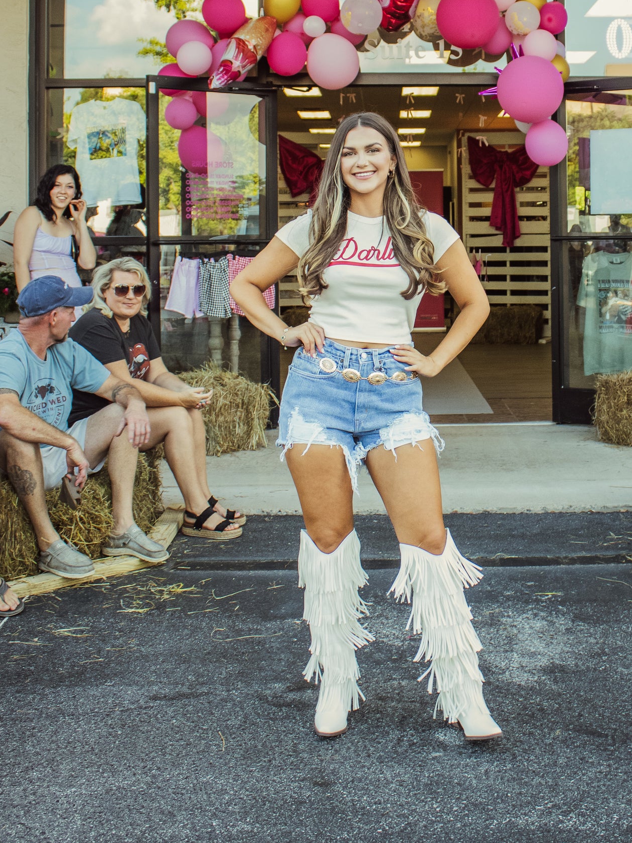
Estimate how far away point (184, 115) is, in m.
6.715
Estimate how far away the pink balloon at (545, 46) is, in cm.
642.6
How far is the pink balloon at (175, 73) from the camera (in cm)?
676.6
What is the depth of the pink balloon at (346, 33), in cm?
650.8
